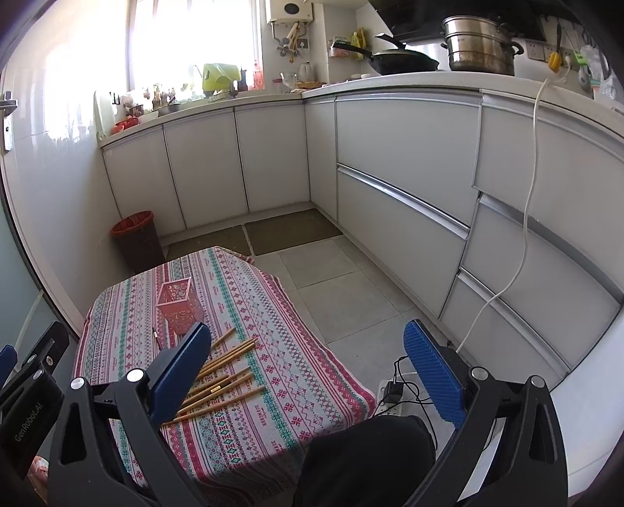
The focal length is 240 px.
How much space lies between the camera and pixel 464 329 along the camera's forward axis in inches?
22.13

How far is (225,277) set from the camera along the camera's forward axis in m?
0.643

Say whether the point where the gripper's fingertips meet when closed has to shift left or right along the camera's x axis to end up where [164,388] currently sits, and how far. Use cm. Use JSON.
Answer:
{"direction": "left", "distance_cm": 5.2}

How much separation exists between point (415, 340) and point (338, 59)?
1.847m

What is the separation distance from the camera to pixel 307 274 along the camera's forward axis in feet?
3.460

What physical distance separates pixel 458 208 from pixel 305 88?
1.319m

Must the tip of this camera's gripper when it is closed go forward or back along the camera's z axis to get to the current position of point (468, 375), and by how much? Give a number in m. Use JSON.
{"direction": "back", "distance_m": 0.066}

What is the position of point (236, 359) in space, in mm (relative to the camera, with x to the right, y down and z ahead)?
(-139, 199, 426)

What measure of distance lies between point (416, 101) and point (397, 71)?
17.71 inches

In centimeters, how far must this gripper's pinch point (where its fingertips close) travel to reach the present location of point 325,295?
81.9

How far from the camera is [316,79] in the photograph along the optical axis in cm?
145.9

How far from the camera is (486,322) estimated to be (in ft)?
1.548

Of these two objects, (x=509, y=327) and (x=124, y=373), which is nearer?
(x=124, y=373)

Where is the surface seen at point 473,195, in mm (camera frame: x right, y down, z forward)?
(383, -143, 449)

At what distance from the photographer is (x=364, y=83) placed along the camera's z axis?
0.646 m

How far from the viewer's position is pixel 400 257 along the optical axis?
32.15 inches

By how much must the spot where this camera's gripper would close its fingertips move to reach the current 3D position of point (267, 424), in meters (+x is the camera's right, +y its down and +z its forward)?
(-0.066, 0.232, 0.186)

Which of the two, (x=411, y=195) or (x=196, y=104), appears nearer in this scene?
(x=411, y=195)

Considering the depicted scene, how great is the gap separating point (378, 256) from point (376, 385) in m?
0.525

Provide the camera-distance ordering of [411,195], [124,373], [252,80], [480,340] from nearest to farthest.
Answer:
[124,373] < [480,340] < [411,195] < [252,80]

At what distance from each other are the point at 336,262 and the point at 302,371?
753 mm

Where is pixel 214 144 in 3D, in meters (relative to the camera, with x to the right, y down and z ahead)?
(-0.514, -0.623, 1.142)

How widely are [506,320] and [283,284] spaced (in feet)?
2.737

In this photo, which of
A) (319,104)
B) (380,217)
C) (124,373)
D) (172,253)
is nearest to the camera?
(124,373)

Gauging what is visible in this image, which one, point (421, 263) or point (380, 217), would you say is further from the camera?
point (380, 217)

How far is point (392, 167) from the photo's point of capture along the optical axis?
708 millimetres

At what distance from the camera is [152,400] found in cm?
5.8
